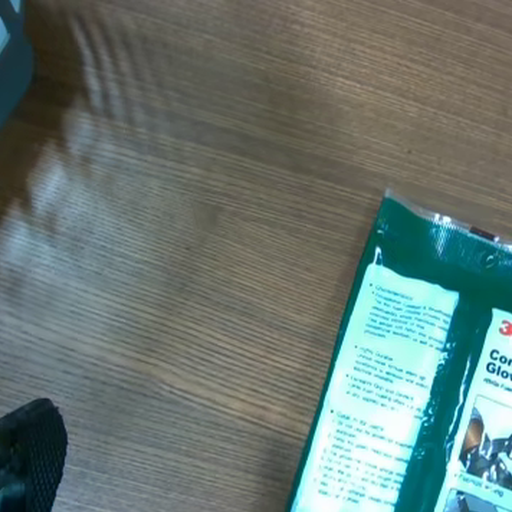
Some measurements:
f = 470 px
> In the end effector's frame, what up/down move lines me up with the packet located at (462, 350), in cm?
7.6 centimetres down.
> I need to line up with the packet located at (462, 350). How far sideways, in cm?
7.9 centimetres right.
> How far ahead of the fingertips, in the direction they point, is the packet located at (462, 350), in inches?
Around 5.0 inches.
